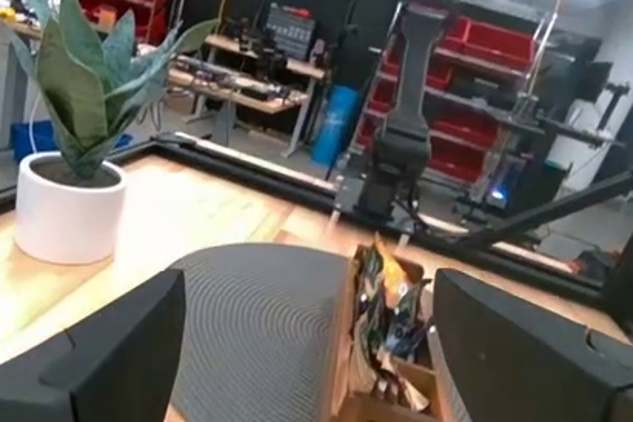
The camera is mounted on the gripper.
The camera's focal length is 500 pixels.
gripper advance to level with the white pot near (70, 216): 30.5 cm.
the white pot sideways distance from gripper: Left by 18.2 cm.
